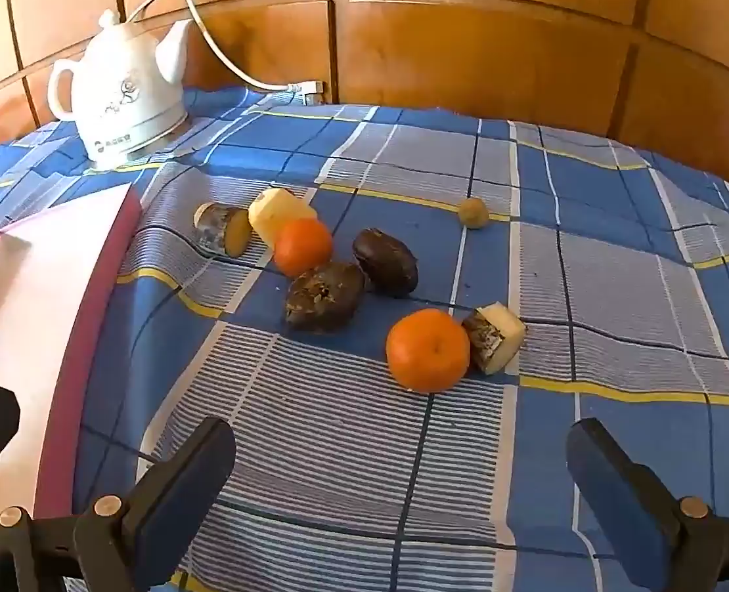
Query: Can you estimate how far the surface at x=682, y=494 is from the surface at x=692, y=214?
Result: Somewhere around 295 mm.
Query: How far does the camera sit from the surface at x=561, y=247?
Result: About 286 mm from the camera.
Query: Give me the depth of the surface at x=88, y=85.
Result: Depth: 347 mm.
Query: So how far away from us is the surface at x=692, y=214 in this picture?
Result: 299 mm.
